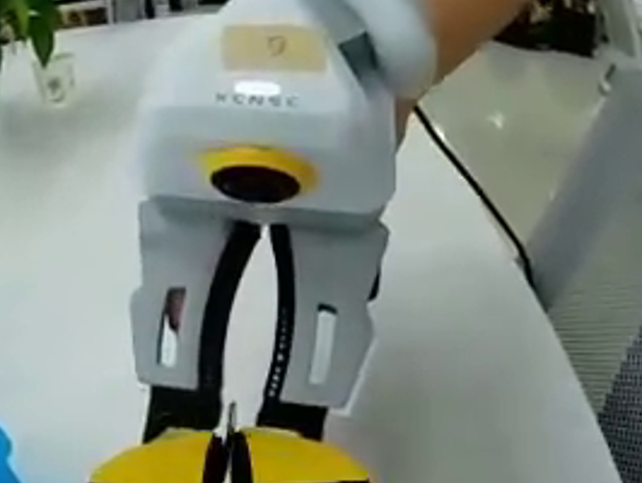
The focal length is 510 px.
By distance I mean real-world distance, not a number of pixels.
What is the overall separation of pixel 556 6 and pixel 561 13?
0.126 metres

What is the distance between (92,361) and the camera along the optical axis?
0.879ft

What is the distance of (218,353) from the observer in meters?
0.166

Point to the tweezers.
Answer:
(230, 455)

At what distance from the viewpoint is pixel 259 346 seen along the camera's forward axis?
28.8 centimetres

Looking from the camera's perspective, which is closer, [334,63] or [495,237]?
[334,63]

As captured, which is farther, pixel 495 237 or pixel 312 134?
pixel 495 237

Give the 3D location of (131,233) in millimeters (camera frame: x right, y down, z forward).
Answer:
(-151, -6, 388)

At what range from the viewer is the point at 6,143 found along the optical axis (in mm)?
566

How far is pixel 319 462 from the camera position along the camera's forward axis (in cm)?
9.6

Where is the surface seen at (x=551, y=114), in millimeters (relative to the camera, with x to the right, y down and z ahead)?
(1700, -862, 3350)

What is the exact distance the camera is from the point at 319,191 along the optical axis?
0.444ft

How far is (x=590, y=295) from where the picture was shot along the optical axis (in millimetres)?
327

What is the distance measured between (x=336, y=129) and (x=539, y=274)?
0.291m

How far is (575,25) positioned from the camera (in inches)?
183.68

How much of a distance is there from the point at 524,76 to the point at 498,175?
2238mm

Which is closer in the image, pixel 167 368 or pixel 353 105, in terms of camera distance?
pixel 353 105

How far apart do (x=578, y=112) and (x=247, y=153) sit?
3962mm
